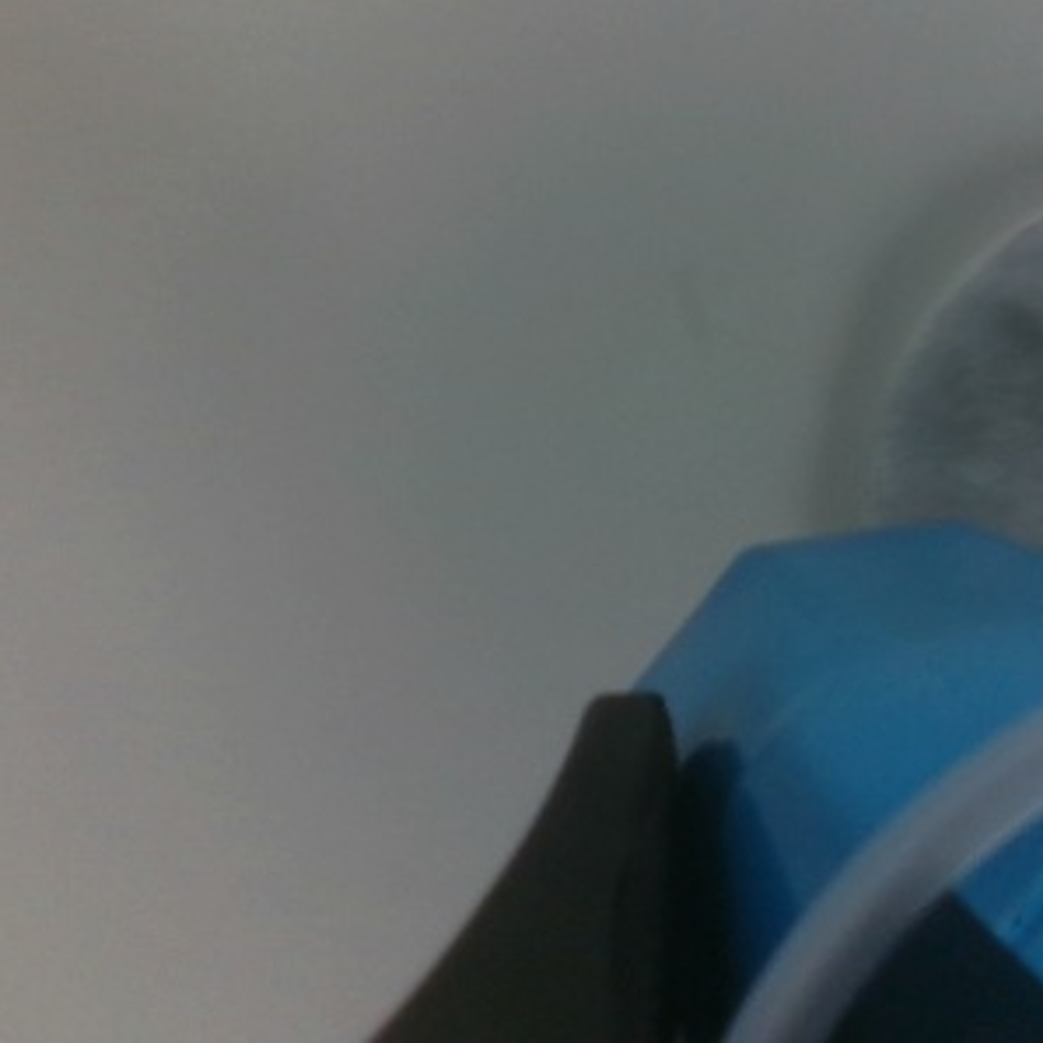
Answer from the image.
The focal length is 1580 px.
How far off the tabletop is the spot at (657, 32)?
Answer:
0 mm
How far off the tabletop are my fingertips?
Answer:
101 mm
